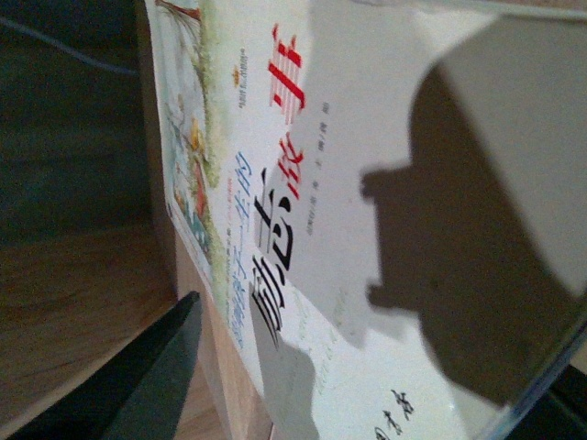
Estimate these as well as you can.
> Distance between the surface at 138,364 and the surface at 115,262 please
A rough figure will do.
369 mm.
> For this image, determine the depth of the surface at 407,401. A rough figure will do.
73 mm.
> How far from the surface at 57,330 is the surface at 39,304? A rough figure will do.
43 mm.
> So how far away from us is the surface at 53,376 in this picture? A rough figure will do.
286 mm.
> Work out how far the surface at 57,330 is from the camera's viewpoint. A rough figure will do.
321 mm.
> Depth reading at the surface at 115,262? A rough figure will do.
401 mm.
